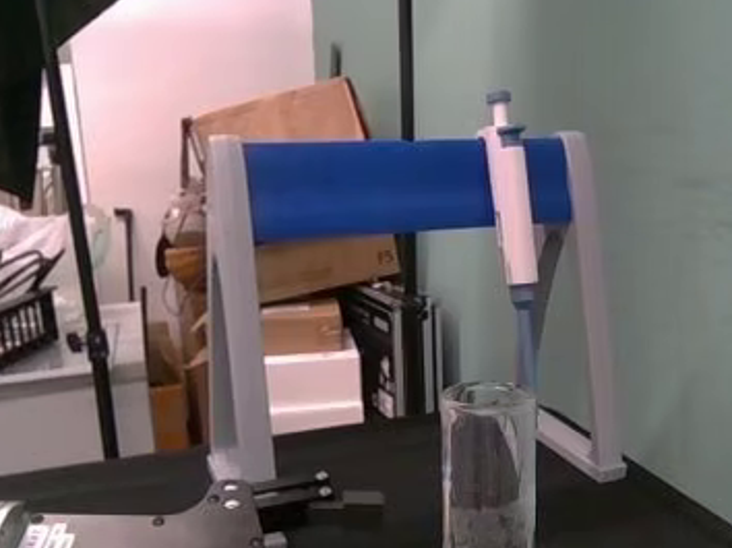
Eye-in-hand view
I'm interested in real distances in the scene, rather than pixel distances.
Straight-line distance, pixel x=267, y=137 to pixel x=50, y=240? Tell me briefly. About 0.59 m apart.
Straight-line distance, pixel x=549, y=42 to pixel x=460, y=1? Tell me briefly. About 0.35 m apart.
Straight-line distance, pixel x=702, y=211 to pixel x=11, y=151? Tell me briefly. About 0.91 m apart.
